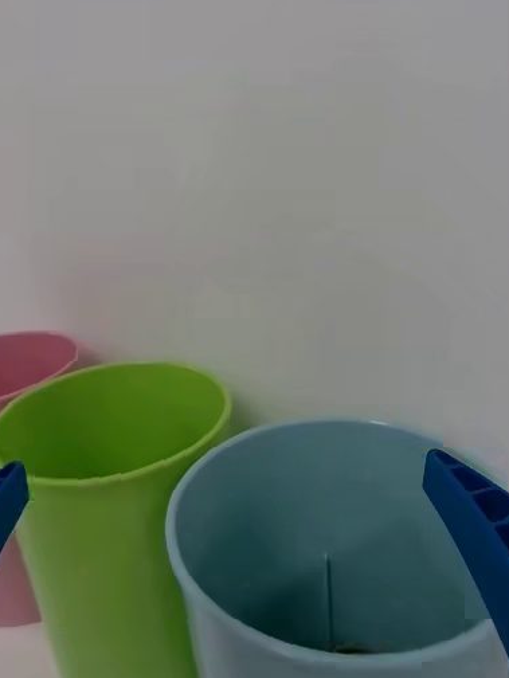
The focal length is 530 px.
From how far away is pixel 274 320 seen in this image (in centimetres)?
38.1

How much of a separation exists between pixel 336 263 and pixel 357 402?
96 millimetres

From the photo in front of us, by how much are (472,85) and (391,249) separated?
95mm

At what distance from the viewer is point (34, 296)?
0.54m

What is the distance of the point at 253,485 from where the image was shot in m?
0.33

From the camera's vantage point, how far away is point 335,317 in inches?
13.91

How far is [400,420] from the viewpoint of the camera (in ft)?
1.16

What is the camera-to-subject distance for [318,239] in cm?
34.1

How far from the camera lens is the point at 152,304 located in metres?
0.45

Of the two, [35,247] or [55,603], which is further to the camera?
[35,247]

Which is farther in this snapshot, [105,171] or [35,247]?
[35,247]

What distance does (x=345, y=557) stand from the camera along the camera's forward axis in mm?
349

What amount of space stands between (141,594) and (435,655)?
0.20 meters

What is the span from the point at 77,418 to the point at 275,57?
30.5 centimetres

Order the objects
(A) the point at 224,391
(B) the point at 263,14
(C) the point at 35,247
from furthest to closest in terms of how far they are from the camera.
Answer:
(C) the point at 35,247 → (A) the point at 224,391 → (B) the point at 263,14

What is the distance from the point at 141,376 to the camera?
17.08 inches

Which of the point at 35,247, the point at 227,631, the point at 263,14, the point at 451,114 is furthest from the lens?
the point at 35,247

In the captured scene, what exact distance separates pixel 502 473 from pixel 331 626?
0.16 meters

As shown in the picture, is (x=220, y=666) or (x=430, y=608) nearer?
(x=220, y=666)

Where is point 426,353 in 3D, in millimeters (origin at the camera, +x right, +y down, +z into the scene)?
(104, 9, 327)

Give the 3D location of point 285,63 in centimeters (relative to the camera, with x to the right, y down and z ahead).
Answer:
(1.9, -16.8, 31.6)

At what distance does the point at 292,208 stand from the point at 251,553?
22.3 centimetres

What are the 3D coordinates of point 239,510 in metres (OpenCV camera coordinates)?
(-0.009, 0.104, 0.323)
